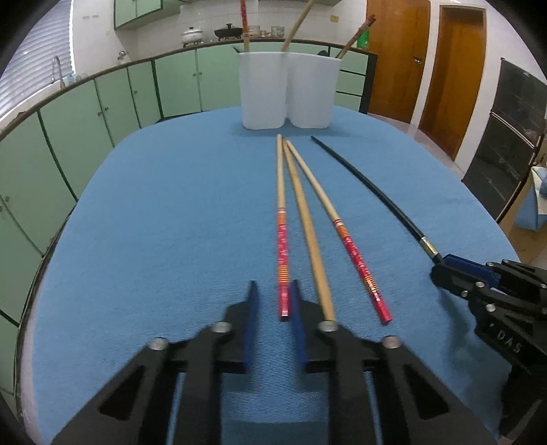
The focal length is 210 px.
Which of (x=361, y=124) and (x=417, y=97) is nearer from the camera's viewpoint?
(x=361, y=124)

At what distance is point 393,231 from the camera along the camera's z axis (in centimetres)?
16.3

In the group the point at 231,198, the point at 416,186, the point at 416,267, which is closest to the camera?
the point at 416,267

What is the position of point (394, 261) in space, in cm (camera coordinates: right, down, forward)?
(9.5, 2.2, 14.3)

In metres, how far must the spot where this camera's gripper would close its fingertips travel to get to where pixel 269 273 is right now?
0.010

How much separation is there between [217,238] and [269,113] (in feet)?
0.697

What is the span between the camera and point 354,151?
0.834ft

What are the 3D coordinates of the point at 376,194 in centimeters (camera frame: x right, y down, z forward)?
(10.6, -3.9, 19.3)

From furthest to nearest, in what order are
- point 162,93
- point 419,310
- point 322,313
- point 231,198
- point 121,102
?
point 162,93 > point 121,102 > point 231,198 > point 419,310 > point 322,313

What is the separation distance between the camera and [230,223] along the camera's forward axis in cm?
16.5

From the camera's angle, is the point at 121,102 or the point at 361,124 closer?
the point at 361,124

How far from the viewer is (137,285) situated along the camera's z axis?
0.124 m

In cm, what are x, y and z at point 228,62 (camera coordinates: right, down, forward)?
(-38.4, -149.3, 135.5)

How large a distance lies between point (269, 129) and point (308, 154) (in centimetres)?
9.0

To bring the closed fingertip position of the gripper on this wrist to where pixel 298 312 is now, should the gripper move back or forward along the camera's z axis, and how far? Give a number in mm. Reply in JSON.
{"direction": "back", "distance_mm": 35}

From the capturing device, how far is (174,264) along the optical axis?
5.43 inches

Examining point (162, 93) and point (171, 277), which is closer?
point (171, 277)

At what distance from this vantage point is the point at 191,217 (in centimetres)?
16.8

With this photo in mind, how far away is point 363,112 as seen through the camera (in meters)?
1.655

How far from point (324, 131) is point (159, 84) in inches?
82.36

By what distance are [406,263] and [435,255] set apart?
0.112 ft

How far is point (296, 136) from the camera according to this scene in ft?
0.897

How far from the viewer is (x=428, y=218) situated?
0.579 feet

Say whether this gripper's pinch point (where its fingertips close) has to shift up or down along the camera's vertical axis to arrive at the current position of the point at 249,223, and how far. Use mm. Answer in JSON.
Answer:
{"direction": "up", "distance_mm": 43}

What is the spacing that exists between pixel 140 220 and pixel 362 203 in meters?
0.208

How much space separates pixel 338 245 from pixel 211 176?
0.143 meters

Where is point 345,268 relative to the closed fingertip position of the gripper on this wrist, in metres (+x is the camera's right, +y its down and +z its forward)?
(0.051, -0.010, 0.009)
